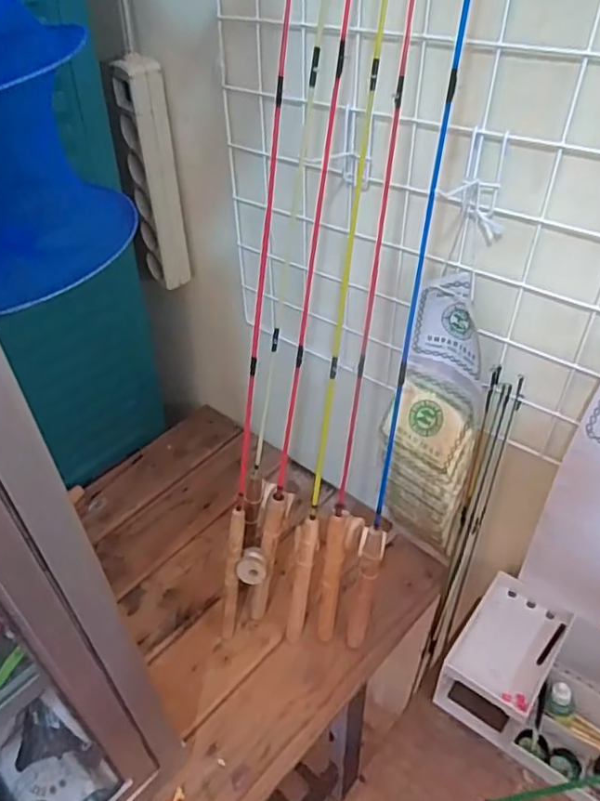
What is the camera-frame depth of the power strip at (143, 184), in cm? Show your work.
Opposite edges: (127, 53), (170, 290)
Actual span across the view ≈ 29.2 cm
Span in the image = √((170 − 127)² + (290 − 53)²) = 241 px
Focal length ≈ 610 px
Depth = focal length × actual span / span in the image = 610 × 29.2 / 241 = 73.9 cm
